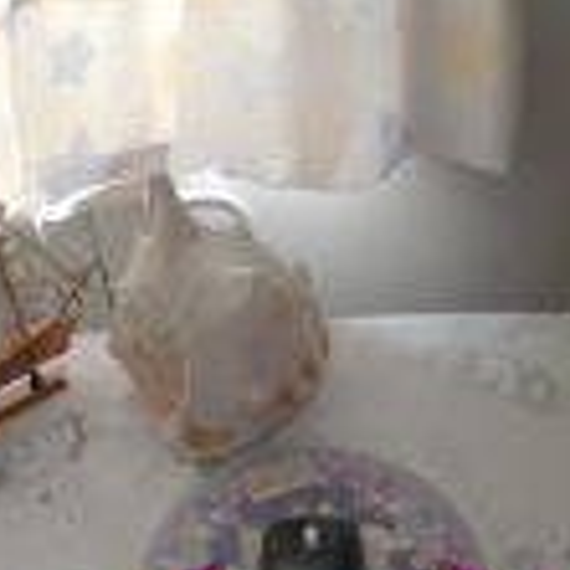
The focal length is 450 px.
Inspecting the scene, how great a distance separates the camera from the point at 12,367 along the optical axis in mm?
351

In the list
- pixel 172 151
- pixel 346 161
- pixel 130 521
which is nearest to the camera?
pixel 130 521

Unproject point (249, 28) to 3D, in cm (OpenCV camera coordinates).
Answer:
(-5.0, -30.9, 46.2)

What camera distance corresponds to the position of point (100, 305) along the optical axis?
61.3 centimetres

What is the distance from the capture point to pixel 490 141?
52.7 centimetres

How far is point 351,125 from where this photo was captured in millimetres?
474

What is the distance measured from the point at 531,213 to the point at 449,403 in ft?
1.468

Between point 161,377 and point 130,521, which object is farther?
point 161,377

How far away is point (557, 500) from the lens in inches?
10.21

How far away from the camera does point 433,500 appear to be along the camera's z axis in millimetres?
273

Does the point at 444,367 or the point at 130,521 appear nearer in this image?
the point at 130,521

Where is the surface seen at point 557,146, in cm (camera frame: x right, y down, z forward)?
(40.6, -24.6, 58.8)

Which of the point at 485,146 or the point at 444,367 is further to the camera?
the point at 485,146

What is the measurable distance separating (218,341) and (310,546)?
0.146 m

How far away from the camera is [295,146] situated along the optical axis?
53.2cm

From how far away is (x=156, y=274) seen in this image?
1.076 ft

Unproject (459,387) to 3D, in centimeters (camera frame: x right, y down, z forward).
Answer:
(15.6, 8.8, 37.4)

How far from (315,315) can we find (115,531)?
266 millimetres

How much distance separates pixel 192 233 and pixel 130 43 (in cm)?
40.5

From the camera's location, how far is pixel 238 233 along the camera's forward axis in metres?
0.354

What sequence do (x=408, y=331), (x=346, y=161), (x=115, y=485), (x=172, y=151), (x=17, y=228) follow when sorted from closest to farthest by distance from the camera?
1. (x=115, y=485)
2. (x=17, y=228)
3. (x=408, y=331)
4. (x=346, y=161)
5. (x=172, y=151)

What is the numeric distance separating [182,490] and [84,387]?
0.169m

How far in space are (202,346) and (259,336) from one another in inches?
1.56
